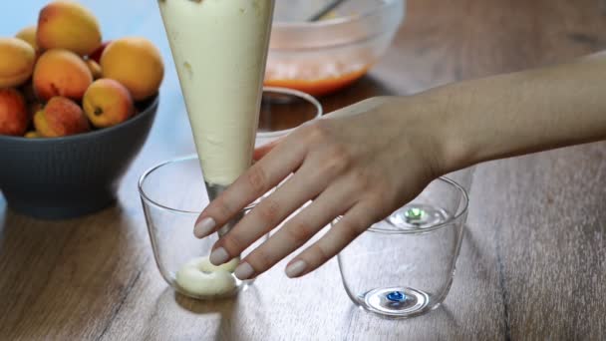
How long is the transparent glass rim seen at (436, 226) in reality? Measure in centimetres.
Approximately 8.4 cm.
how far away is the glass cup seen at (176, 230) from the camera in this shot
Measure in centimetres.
Approximately 79.0 cm.
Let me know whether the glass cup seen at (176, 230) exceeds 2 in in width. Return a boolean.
True
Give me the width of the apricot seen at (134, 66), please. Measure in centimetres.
Approximately 4.7 cm.
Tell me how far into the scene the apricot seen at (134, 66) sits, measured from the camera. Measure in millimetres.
Approximately 894 mm.
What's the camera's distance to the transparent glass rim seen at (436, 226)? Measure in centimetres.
Approximately 75.6 cm.
